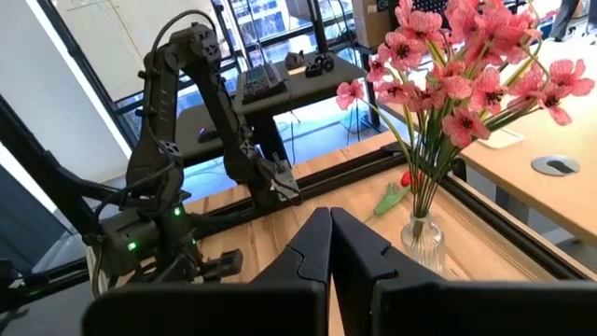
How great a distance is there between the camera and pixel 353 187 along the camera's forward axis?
2.376 feet

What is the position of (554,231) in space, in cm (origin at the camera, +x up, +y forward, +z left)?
(-11.1, 52.5, -43.8)

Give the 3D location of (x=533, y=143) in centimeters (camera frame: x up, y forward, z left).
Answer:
(5.6, 68.1, -51.9)

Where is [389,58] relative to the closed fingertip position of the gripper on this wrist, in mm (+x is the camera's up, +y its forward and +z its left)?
(117, 162, -66)

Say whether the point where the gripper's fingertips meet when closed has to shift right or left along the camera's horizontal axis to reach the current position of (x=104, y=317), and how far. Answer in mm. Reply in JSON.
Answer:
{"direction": "left", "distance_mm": 34}

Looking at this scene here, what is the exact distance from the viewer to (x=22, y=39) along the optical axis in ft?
8.593

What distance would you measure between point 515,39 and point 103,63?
309.9cm

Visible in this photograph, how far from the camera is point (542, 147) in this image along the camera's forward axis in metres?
0.659

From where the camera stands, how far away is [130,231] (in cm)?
41.4

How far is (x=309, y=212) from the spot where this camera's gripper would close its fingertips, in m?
0.581

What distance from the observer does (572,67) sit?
9.38 inches

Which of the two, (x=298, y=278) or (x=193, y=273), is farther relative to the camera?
(x=193, y=273)

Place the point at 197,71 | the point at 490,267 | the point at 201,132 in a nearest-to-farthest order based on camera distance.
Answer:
the point at 490,267 → the point at 197,71 → the point at 201,132

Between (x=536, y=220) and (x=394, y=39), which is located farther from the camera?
(x=536, y=220)

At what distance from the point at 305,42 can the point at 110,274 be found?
3301mm

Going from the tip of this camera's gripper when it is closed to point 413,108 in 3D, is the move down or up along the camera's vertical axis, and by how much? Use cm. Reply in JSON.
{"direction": "up", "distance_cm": 7.4}

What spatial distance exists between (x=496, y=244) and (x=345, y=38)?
2428mm

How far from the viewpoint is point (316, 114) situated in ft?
10.969

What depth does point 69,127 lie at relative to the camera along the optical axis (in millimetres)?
3001

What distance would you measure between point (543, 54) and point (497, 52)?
1171 mm

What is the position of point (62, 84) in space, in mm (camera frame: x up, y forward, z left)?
(788, 2829, 2293)

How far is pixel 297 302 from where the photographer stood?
34 millimetres

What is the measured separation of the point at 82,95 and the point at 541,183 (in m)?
3.586

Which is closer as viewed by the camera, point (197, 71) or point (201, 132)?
point (197, 71)

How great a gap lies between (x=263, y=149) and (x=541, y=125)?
0.801 m

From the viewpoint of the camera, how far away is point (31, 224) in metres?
2.388

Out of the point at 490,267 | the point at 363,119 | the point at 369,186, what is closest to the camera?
the point at 490,267
